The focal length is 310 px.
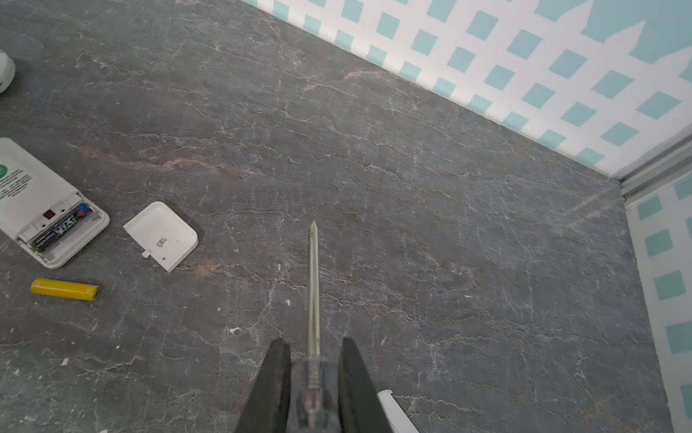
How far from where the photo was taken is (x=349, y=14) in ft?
1.511

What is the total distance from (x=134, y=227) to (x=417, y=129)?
0.344 metres

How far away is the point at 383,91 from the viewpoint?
0.436 metres

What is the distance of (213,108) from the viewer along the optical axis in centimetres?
33.7

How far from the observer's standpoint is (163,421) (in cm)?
20.6

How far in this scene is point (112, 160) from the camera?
0.276 m

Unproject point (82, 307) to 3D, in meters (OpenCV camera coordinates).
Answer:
(-0.199, 0.064, 0.219)

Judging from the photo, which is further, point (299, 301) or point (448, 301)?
point (448, 301)

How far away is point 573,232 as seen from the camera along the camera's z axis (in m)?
0.401

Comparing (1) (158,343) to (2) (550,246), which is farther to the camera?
(2) (550,246)

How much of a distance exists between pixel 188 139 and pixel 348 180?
0.180 metres

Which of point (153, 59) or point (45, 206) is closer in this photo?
point (45, 206)

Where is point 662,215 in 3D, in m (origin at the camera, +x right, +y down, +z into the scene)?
(0.420, -0.005, 0.458)

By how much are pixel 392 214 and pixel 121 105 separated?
31.7cm

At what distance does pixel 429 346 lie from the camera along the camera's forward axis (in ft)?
0.932

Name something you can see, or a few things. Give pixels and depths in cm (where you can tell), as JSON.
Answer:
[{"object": "white cover", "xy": [161, 236], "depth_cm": 25.6}, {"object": "white remote", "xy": [13, 190], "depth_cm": 22.3}, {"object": "screwdriver", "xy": [314, 286]}, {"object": "gray bench", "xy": [452, 209], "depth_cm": 36.6}]

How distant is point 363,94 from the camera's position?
421mm

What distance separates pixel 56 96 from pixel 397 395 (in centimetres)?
43.0
